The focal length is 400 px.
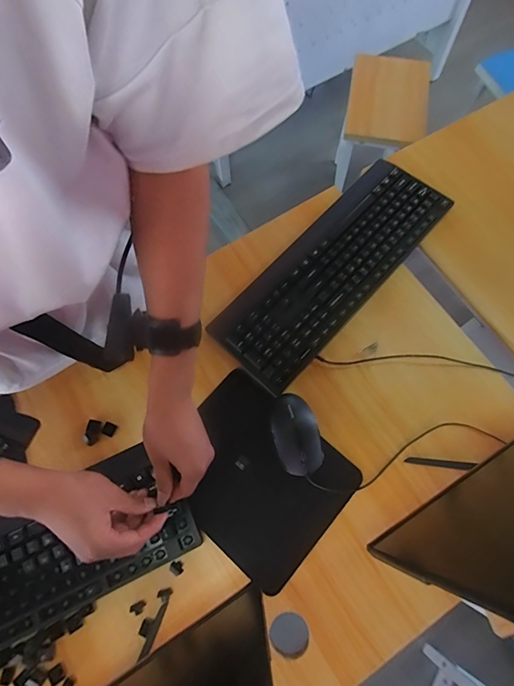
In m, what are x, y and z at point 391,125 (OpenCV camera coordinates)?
(0.396, -0.640, 1.166)

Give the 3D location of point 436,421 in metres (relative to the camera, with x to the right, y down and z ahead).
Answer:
(0.253, 0.110, 0.559)

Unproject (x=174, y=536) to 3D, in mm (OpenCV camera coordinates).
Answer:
(-106, 249, 509)

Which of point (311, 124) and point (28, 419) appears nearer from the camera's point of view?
point (28, 419)

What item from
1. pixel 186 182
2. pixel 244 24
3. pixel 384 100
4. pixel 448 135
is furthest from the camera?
pixel 384 100

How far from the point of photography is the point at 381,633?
1.576ft

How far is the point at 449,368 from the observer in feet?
1.891

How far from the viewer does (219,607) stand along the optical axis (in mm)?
493

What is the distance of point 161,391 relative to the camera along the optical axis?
1.325 ft

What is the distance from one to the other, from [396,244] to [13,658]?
745mm

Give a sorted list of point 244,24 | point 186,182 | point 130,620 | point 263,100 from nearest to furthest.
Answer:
point 244,24 → point 263,100 → point 186,182 → point 130,620

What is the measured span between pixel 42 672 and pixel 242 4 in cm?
67.9

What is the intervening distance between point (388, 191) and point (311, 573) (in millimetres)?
584

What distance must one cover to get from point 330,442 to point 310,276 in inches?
9.83

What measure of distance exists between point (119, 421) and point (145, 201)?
33.6 centimetres

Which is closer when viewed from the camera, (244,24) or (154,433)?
(244,24)

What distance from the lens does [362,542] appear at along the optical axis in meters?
0.508

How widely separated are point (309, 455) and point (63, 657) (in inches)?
14.90

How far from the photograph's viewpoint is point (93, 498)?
15.42 inches

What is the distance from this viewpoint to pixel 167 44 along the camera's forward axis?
0.255 m

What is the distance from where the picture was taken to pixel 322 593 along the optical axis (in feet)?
1.631

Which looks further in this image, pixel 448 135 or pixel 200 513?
pixel 448 135

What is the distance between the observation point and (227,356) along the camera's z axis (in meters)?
0.598
